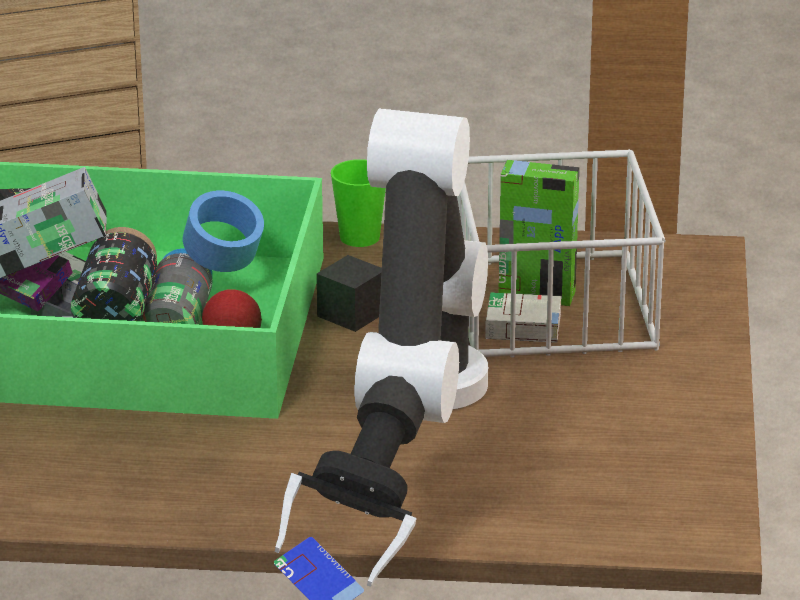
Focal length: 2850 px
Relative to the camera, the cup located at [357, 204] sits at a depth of 3.76 m.
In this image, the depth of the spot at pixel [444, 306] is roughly 3.38 m.
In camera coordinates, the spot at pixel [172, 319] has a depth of 3.52 m.
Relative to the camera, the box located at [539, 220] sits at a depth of 3.61 m.
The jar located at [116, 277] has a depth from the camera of 3.46 m.
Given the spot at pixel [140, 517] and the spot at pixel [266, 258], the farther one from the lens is the spot at pixel [266, 258].
